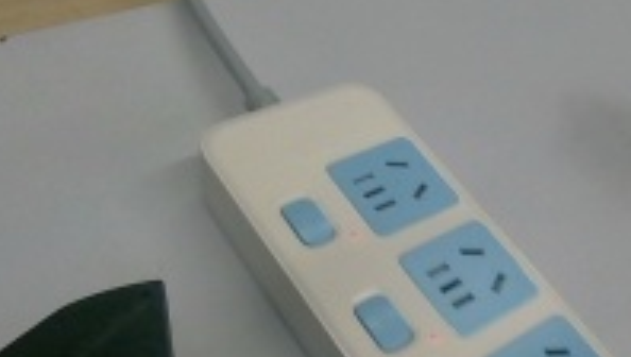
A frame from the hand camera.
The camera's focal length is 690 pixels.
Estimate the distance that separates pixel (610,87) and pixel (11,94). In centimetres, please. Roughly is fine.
26 centimetres
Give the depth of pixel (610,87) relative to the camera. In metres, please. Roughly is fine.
0.32 metres
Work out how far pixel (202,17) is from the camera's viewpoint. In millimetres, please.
309 millimetres
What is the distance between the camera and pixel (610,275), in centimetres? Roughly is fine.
25 centimetres
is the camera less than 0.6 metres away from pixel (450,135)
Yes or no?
yes
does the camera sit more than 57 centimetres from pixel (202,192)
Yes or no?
no
